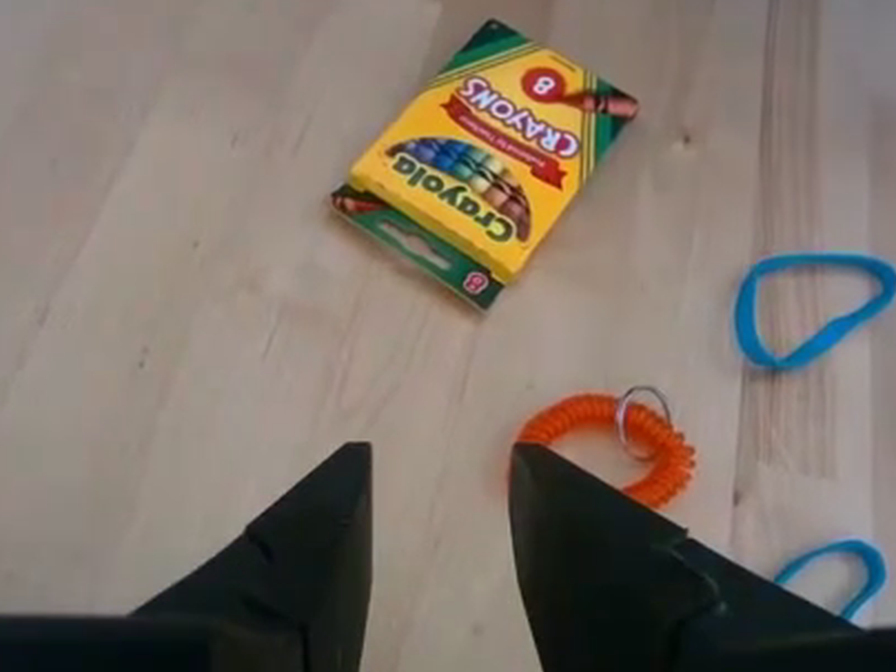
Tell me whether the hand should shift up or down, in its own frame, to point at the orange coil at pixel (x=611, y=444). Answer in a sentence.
In the gripper's frame, pointing straight at the orange coil at pixel (x=611, y=444) requires the gripper to move down.
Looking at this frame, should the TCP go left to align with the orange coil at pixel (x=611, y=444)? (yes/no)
no
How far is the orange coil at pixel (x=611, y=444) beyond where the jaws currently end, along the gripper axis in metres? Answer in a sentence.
The fingertips would draw even with the orange coil at pixel (x=611, y=444) after a forward move of 0.116 metres.
